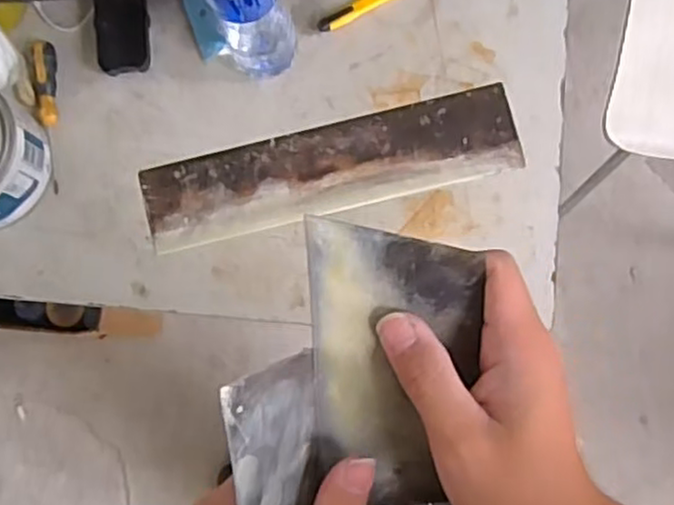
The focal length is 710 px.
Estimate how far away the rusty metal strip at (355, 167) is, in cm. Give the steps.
Opposite edges: (144, 213), (515, 124)
True size ≈ 37.1 cm
Size in the image = √((515 − 144)² + (213 − 124)²) = 382 px
Distance from the camera = focal length × true size / size in the image = 710 × 37.1 / 382 = 69.0 cm
